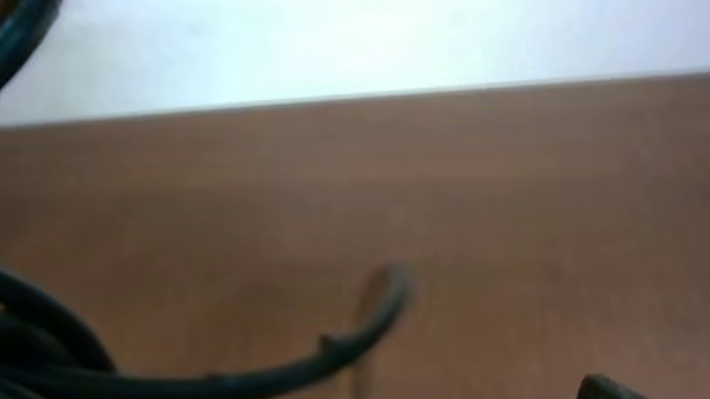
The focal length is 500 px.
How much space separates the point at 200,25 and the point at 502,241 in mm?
427

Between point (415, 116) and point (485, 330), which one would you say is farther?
point (415, 116)

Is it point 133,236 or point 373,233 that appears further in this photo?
point 133,236

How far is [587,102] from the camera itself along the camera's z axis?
56.8 centimetres

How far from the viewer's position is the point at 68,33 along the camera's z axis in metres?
0.631

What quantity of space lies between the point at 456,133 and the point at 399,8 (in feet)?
0.492

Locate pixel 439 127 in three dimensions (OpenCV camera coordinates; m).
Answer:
(0.097, -0.083, 0.585)

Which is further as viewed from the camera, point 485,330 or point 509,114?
point 509,114

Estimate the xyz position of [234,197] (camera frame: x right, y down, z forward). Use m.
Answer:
(-0.137, -0.001, 0.568)

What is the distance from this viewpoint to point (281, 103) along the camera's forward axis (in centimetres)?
67.2

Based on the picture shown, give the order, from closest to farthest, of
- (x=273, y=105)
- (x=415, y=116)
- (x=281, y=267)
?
1. (x=281, y=267)
2. (x=415, y=116)
3. (x=273, y=105)

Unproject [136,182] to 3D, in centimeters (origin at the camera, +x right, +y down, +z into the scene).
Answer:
(-27.6, -2.1, 61.9)

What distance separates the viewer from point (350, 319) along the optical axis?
43.9 cm

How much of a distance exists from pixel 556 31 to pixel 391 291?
33.9 centimetres

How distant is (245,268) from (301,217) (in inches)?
3.13

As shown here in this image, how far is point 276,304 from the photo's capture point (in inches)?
18.22

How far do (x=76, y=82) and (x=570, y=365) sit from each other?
69.8cm

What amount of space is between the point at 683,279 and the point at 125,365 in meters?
0.487

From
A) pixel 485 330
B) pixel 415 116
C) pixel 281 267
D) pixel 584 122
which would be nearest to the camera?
pixel 485 330

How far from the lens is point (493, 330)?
1.344 feet

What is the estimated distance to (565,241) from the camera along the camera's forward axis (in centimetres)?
45.5

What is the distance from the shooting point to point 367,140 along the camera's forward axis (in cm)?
59.1

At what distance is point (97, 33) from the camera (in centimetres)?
62.6
